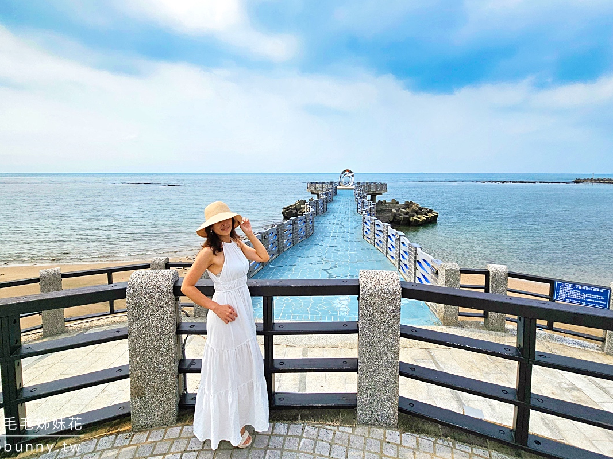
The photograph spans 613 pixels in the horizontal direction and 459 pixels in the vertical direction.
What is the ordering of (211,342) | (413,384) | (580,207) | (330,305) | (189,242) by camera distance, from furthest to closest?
(580,207) > (189,242) > (330,305) > (413,384) > (211,342)

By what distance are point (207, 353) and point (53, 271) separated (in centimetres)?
582

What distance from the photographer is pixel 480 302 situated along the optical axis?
8.57ft

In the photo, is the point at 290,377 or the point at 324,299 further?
the point at 324,299

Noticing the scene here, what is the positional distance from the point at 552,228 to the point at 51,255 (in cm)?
4892

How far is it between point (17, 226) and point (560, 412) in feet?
157

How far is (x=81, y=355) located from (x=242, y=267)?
4541mm

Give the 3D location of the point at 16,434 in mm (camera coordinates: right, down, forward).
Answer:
(-2263, 1603, 2649)

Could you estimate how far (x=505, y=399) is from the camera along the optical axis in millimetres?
2616

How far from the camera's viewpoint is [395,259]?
12.5m

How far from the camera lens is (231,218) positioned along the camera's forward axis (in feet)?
8.69

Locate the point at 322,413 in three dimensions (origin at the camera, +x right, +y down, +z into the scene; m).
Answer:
(0.14, 1.69, 3.12)

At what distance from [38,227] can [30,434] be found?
4346cm

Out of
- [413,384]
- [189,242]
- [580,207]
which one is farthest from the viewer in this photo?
[580,207]

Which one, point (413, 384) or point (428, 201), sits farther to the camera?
point (428, 201)

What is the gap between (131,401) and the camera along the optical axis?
2917mm

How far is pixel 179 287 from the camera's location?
279 centimetres

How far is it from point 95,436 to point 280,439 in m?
1.57

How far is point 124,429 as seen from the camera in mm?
2961

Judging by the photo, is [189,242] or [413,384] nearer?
[413,384]

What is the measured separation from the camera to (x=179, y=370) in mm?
2951

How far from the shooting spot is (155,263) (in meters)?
7.69

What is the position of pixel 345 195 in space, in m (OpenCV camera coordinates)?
(5.84, -5.00, 51.17)
